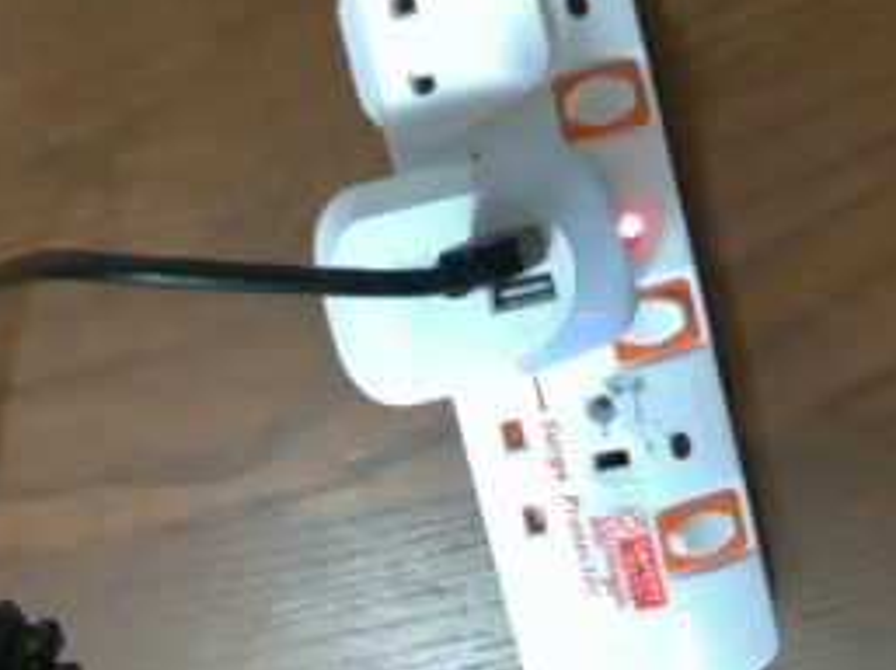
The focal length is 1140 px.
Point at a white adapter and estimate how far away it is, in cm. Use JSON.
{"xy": [489, 22], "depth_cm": 26.3}
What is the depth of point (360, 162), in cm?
30.2
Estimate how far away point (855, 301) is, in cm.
29.5
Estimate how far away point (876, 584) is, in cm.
30.4
